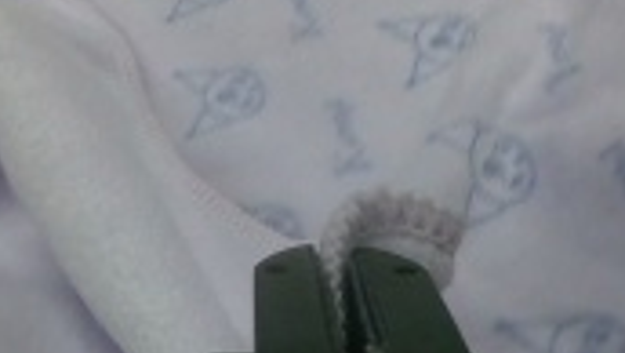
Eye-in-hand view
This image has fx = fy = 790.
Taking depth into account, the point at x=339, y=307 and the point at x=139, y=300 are 6.1cm apart.
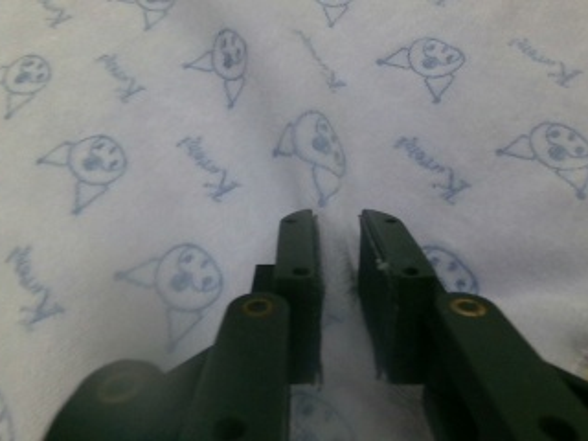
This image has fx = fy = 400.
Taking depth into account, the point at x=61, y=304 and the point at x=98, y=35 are 12.7cm apart.
